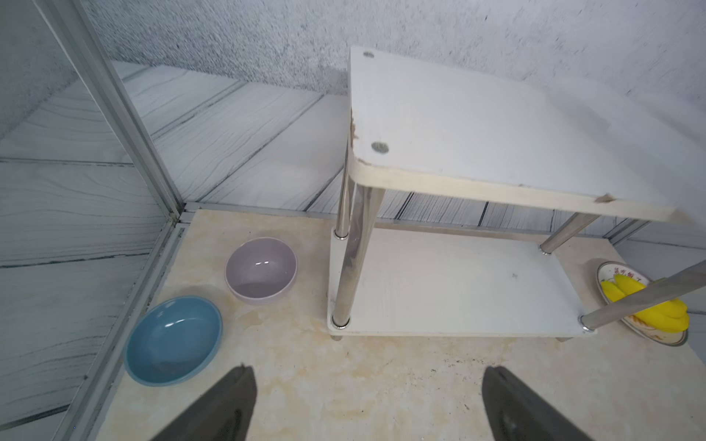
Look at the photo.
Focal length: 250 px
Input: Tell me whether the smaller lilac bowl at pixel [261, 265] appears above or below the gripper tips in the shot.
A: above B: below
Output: A: above
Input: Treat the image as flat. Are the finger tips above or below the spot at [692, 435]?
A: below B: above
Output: B: above
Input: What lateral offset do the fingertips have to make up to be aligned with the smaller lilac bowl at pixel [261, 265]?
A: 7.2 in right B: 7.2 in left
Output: B: 7.2 in left
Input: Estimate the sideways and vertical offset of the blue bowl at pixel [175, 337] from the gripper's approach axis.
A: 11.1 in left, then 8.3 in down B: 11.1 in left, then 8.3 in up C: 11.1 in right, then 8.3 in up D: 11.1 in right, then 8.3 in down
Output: A: 11.1 in left, then 8.3 in down
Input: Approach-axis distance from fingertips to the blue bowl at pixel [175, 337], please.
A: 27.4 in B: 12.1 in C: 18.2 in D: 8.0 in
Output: D: 8.0 in
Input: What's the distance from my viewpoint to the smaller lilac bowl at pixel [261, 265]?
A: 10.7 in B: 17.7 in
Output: B: 17.7 in
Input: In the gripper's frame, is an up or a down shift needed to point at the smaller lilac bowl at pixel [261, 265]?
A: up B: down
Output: B: down
